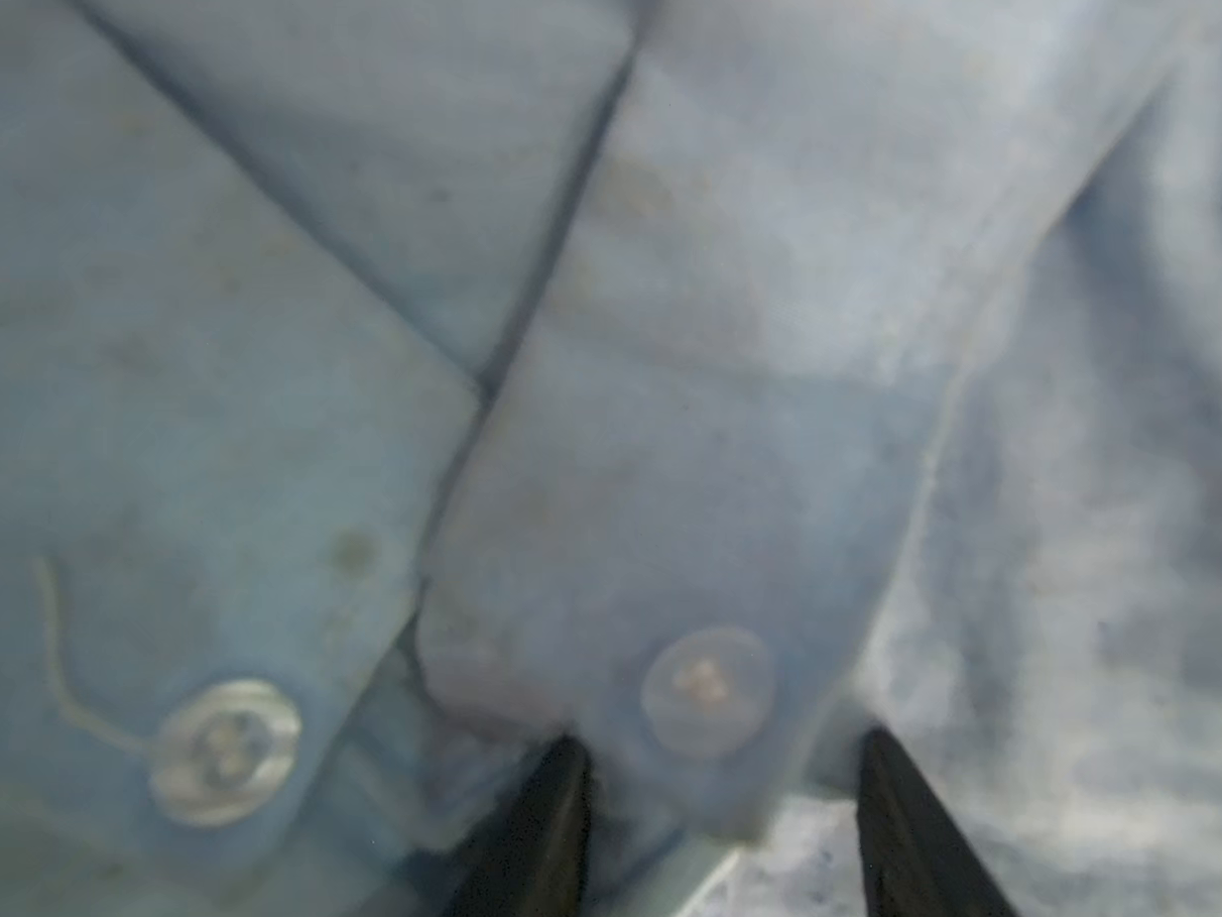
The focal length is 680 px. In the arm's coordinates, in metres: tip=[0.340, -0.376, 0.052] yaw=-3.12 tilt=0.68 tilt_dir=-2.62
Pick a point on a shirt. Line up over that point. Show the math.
Shirt: pixel (782, 307)
Where the gripper would land: (712, 766)
Offset right in the picture ≈ 0.006 m
Offset up in the picture ≈ 0.060 m
Picture right, in the arm's axes = (cos(yaw), sin(yaw)) = (cos(-3.12), sin(-3.12)) = (-1.000, -0.022)
Picture up, in the arm's axes = (-sin(yaw), cos(yaw)) = (0.022, -1.000)
Move = offset right × picture right + offset up × picture up = 0.006 × (-1.000, -0.022) + 0.060 × (0.022, -1.000) = (-0.005, -0.060) m
Target = tip + move = (0.340, -0.376) + (-0.005, -0.060) = (0.335, -0.436) m
Length of the move = √((-0.005)² + (-0.060)²) = 0.060 m
Lined up before moving (within 0.02 m)? 0.060 ≥ 0.02, so no
